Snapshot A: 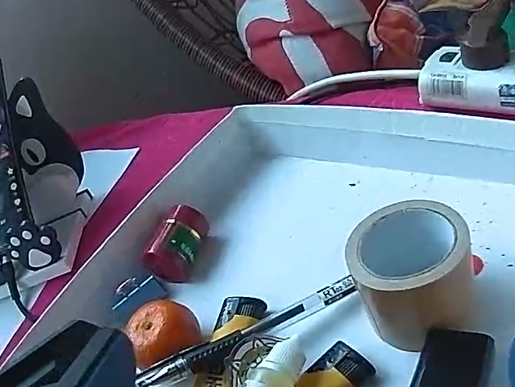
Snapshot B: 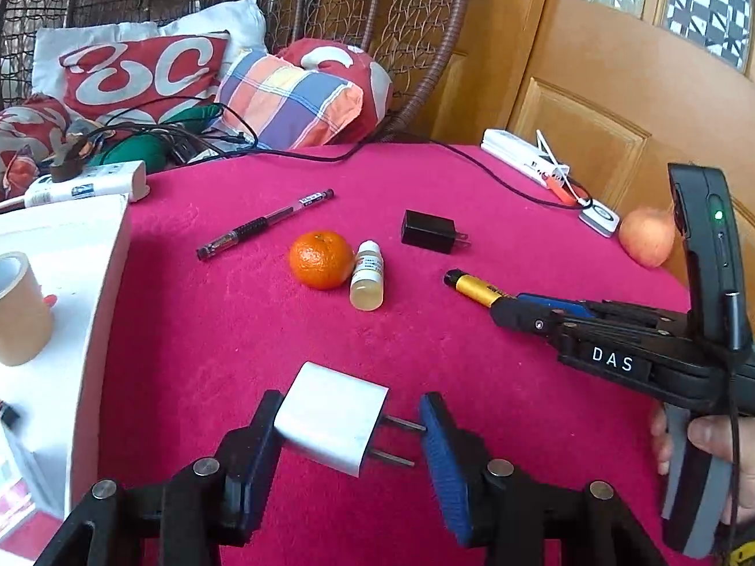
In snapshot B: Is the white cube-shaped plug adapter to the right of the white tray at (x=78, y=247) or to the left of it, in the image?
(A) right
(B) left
A

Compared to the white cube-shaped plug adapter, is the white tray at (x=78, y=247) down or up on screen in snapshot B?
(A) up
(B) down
A

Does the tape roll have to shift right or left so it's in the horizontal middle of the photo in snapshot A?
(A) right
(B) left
B

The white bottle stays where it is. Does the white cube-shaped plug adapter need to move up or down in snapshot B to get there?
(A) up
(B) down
A

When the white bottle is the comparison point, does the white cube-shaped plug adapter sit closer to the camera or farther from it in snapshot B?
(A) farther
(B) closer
B

